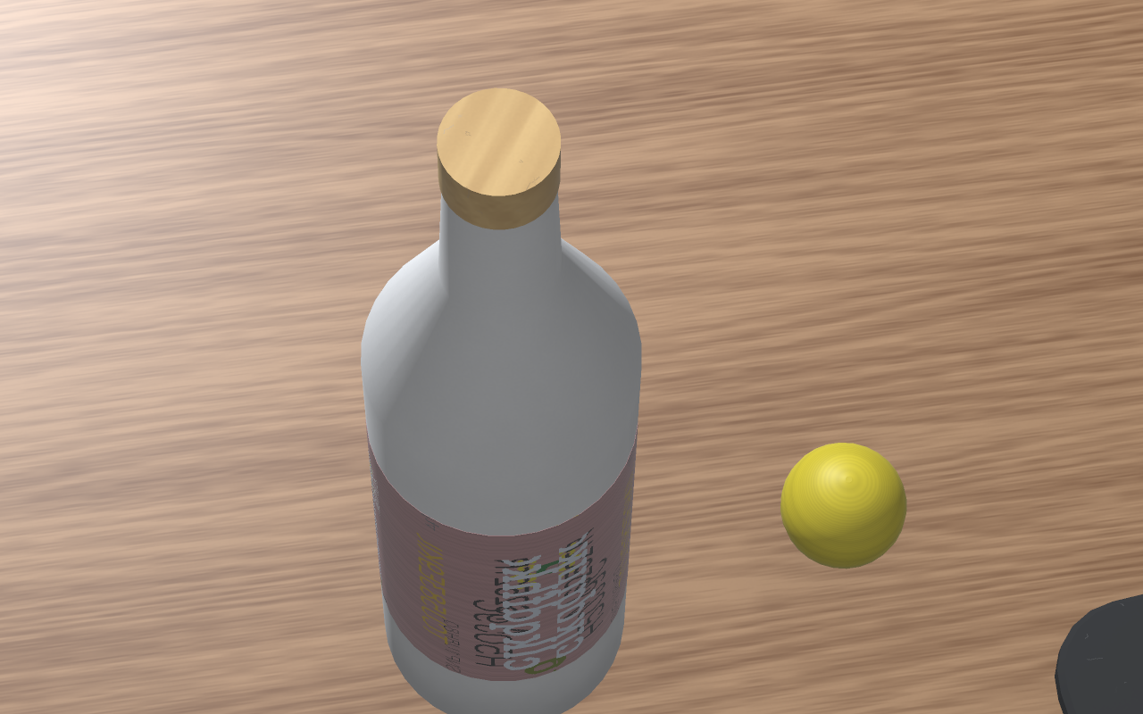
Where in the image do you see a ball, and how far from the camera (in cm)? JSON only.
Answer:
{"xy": [843, 505], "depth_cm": 110.2}

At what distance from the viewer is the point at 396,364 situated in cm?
93.7

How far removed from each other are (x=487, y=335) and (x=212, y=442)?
10.30 inches

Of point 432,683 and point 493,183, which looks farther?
point 432,683

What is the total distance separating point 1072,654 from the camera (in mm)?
1111

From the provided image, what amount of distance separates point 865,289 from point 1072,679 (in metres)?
0.15

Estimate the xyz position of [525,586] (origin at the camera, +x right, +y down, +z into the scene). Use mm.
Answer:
(-13, 65, 1008)

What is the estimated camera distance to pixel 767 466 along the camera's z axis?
3.772 feet

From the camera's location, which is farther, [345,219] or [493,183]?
[345,219]

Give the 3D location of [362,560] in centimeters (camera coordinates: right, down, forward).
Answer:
(-6.7, 6.5, 113.3)

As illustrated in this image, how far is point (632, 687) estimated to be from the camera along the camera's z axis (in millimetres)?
1115

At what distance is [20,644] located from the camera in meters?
1.12

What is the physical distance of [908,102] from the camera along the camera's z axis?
1.21 metres

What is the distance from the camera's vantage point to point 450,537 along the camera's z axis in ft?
3.22

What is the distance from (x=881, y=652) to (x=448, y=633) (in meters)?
0.15

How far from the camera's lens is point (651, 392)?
45.71 inches

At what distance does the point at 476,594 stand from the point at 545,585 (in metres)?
0.02

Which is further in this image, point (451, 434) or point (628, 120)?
point (628, 120)
